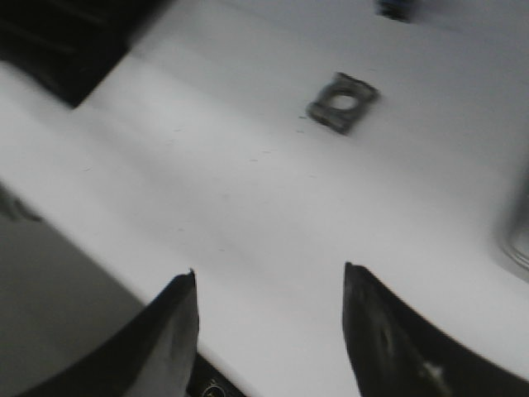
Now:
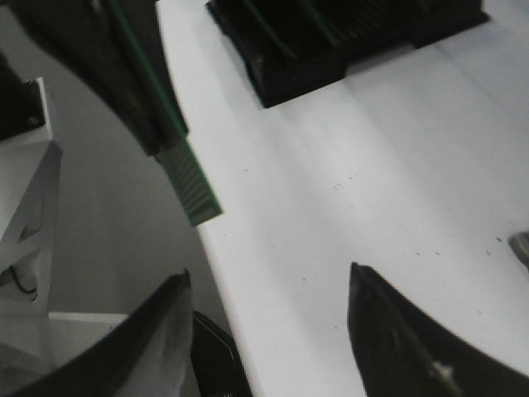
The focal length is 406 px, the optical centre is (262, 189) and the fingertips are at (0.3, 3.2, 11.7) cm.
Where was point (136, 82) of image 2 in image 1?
out of view
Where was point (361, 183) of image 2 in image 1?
[188, 130]
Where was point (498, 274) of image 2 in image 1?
[312, 142]
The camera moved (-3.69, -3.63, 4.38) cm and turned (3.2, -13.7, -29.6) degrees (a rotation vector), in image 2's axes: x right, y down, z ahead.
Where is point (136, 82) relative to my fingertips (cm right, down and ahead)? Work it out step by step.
Match in image 1: out of view, so can't triangulate
Estimated depth ~ 14.8 cm
Right of the camera = (x - centre x) * depth / focal length = (136 - 262) * 14.8 / 406 = -4.6 cm
Down from the camera = (y - centre y) * depth / focal length = (82 - 189) * 14.8 / 406 = -3.9 cm
Offset = (right, down, depth) - fingertips = (-4.6, -3.9, 14.8) - (0.3, 3.2, 11.7) = (-4.9, -7.1, 3.1) cm
Between the fingers? no
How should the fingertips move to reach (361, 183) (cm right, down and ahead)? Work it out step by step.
Match in image 1: (188, 130)
Lens distortion: small
Without the rotation = (188, 130) rotated by (-3.2, 13.7, 29.6) degrees = (314, 148)
Shift in x = 314 - 361 = -47 px
Pixels from centre = 314 - 262 = 52 px
Depth = (focal length * move right - pixels from centre * move ahead) / shift = (406 * (-3.69) - 52 * 4.38) / (-47) = (-1498.14 - 227.76) / (-47) = -1725.9 / (-47) = 36.7 cm
Right of the camera = (x - centre x) * depth / focal length = (361 - 262) * 36.7 / 406 = 8.9 cm
Down from the camera = (y - centre y) * depth / focal length = (183 - 189) * 36.7 / 406 = -0.5 cm
Offset = (right, down, depth) - fingertips = (8.9, -0.5, 36.7) - (0.3, 3.2, 11.7) = (8.6, -3.7, 25.0) cm
Between the fingers? no
